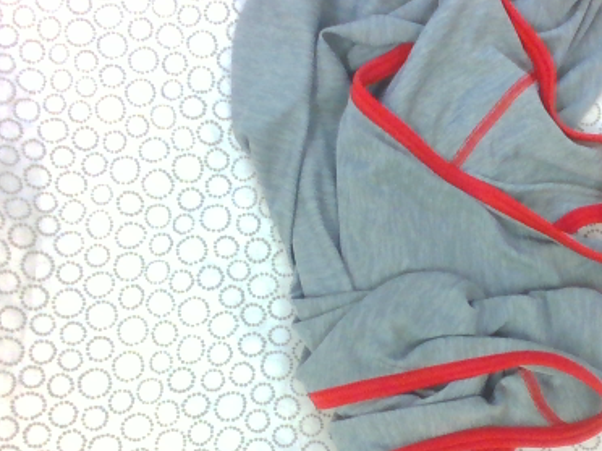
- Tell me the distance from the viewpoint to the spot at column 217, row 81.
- about 52 centimetres
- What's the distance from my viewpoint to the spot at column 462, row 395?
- about 43 centimetres
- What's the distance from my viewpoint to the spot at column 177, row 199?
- about 51 centimetres
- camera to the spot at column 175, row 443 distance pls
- about 49 centimetres
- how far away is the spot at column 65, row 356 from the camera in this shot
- about 50 centimetres
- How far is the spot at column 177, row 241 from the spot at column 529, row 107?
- about 19 centimetres
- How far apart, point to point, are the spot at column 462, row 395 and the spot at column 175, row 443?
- about 15 centimetres
